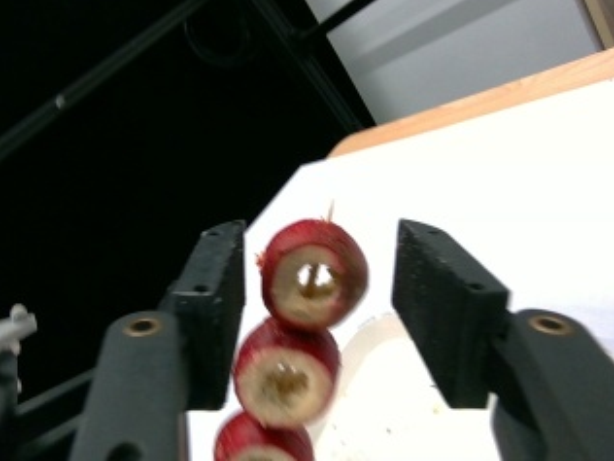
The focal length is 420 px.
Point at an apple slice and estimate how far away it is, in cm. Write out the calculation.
Location: (286, 364)
Edges: (274, 426), (295, 329)
Span in pixels = sqrt((295 - 274)^2 + (426 - 329)^2) = 99 px
True span ≈ 2.8 cm
Distance from the camera = focal length * true span / span in pixels = 420 * 2.8 / 99 = 11.9 cm
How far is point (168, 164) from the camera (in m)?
1.30
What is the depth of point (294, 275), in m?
0.12
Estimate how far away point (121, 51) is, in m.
1.23
